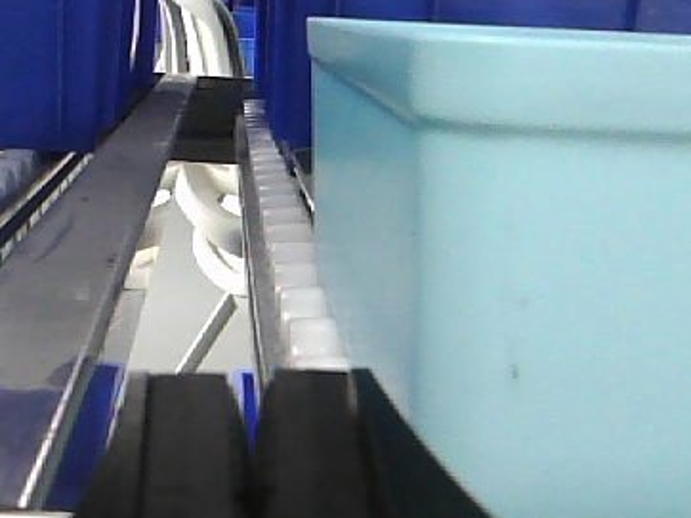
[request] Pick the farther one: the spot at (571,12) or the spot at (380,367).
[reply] spot at (571,12)
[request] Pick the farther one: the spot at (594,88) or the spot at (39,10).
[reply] spot at (39,10)
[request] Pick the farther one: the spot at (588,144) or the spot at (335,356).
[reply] spot at (335,356)
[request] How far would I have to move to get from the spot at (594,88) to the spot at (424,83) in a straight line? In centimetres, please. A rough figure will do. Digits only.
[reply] 4
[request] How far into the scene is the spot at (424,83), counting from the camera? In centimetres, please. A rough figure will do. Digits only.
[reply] 21
